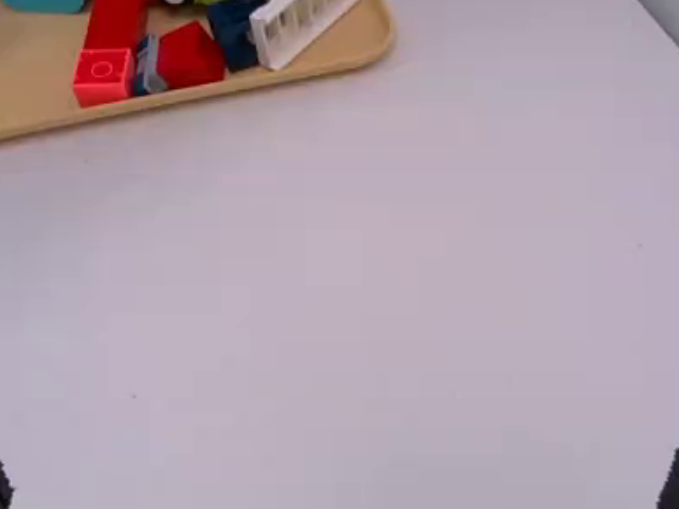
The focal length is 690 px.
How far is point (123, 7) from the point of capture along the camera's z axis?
446 millimetres

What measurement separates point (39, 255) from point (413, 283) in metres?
0.204

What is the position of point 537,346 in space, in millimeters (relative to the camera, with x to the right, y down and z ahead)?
(99, 46, 347)

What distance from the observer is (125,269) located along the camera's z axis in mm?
371

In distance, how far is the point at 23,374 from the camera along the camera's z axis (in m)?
0.339

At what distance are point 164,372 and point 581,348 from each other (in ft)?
0.683

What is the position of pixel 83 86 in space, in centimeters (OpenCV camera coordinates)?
(-15.3, -10.0, 40.8)

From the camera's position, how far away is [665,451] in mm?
319

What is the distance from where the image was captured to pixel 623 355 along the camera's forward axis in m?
0.345

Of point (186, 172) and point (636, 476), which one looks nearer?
point (636, 476)

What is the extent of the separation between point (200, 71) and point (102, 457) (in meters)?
0.232

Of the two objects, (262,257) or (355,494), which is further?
(262,257)

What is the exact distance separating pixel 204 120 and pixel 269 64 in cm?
5.6

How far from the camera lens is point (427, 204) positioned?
39.3 cm

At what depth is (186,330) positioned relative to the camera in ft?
1.154

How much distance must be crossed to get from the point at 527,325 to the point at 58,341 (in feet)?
0.783

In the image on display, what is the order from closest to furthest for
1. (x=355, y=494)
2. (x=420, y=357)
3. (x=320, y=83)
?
(x=355, y=494) → (x=420, y=357) → (x=320, y=83)

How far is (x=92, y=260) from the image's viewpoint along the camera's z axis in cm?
37.4

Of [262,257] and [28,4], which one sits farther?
[28,4]

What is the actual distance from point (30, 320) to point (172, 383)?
8.6cm

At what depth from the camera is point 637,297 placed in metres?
0.362

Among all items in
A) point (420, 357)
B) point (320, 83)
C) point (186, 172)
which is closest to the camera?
point (420, 357)

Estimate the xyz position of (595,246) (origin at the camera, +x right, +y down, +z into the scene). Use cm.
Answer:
(14.1, -0.4, 37.8)
